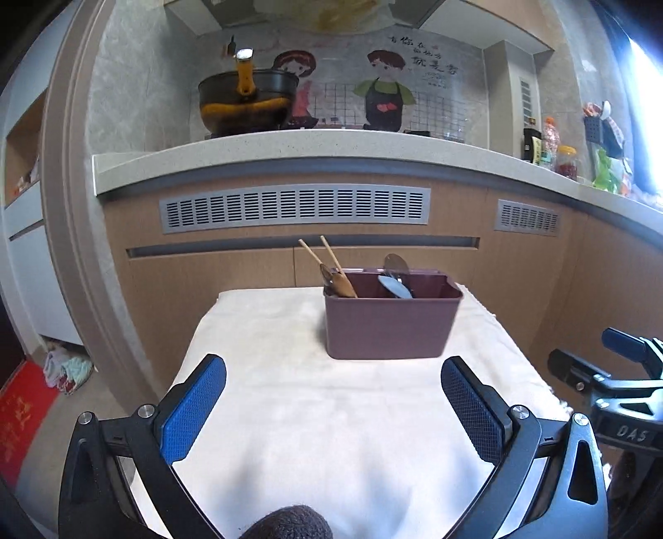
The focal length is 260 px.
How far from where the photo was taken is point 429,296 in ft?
1.245

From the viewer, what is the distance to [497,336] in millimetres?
367

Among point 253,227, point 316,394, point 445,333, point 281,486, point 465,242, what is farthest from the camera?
point 465,242

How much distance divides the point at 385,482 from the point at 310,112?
1110mm

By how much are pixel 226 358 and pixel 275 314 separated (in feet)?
0.440

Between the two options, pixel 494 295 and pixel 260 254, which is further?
pixel 494 295

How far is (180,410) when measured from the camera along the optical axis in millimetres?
69

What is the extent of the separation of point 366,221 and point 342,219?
0.048 meters

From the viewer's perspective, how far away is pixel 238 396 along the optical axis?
284mm

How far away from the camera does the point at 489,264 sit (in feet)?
1.867

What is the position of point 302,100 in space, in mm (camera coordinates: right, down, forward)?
(-119, -724, 838)

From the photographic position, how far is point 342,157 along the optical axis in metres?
0.437

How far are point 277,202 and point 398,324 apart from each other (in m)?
0.328

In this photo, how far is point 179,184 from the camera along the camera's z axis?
0.440 m

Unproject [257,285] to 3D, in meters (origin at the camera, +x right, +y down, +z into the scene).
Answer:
(-0.166, 0.011, 0.551)

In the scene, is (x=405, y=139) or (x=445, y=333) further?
(x=405, y=139)

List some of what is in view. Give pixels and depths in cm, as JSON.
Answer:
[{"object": "maroon plastic utensil holder", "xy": [388, 324], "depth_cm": 32.1}, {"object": "metal spoon", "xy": [396, 263], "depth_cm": 35.8}, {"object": "pale countertop", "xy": [290, 145], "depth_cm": 41.2}, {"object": "wooden spoon", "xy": [342, 286], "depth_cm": 30.0}, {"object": "pale blue spoon", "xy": [396, 286], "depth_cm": 33.5}, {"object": "white cloth", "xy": [332, 415], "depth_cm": 26.6}]

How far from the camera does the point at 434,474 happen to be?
18.5 centimetres
